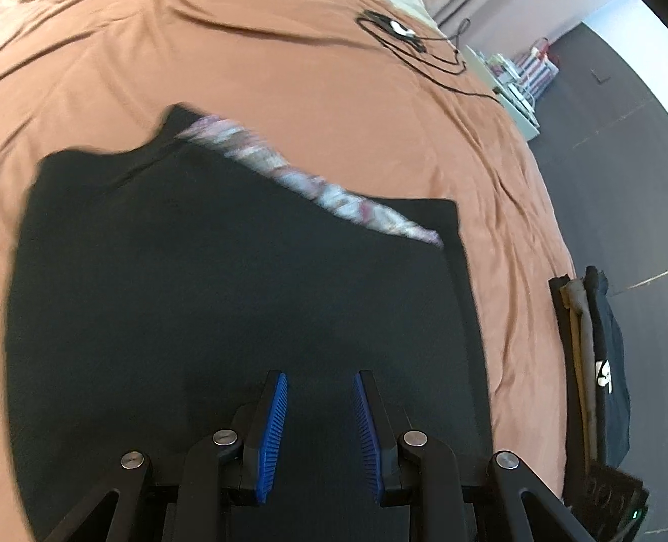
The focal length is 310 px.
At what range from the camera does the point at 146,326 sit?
116 millimetres

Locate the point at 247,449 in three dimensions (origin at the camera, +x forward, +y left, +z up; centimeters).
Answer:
(6.7, 2.2, -4.5)

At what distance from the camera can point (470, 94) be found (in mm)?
454

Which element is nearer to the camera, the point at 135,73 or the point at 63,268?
the point at 63,268

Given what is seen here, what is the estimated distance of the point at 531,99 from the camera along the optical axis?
1147 mm

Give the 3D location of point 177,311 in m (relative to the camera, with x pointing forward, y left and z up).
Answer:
(0.125, 0.069, -0.017)

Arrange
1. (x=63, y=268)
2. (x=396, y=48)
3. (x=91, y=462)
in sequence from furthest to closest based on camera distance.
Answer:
(x=396, y=48)
(x=63, y=268)
(x=91, y=462)

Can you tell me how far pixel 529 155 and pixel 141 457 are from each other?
26.85 inches

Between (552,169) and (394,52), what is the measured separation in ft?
4.109

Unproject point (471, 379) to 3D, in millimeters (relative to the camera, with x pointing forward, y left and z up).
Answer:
(201, -101, -77)

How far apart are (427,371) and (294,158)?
0.174 m

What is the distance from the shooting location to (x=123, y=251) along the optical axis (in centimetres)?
12.1

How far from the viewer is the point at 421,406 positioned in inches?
6.58

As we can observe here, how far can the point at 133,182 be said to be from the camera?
0.132 meters

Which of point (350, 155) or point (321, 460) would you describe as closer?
point (321, 460)

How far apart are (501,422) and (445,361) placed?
108 mm

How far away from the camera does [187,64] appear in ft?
0.677

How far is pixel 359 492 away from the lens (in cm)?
12.7

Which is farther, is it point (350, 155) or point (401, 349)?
point (350, 155)

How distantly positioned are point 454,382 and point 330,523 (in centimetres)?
12.1

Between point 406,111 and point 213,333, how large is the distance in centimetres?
33.1

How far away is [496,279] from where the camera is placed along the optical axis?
292mm

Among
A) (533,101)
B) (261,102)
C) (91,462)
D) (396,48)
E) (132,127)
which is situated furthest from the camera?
(533,101)
